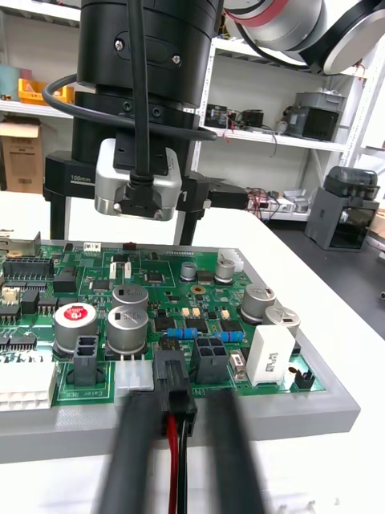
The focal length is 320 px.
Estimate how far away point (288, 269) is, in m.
0.61
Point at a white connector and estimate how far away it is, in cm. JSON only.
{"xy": [18, 386], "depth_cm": 11.2}
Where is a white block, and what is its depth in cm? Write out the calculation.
Pixel: (270, 352)
Edge pixels: (263, 382), (277, 325)
Span in the image = √((277 − 263)² + (382 − 325)²) = 59 px
Physical span ≈ 2.5 cm
Distance = focal length × physical span ÷ span in the image = 320 × 2.5 ÷ 59 = 13.6 cm
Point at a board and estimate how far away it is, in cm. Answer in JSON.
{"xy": [87, 267], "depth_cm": 21.6}
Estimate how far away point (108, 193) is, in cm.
14.6
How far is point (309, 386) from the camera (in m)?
0.14
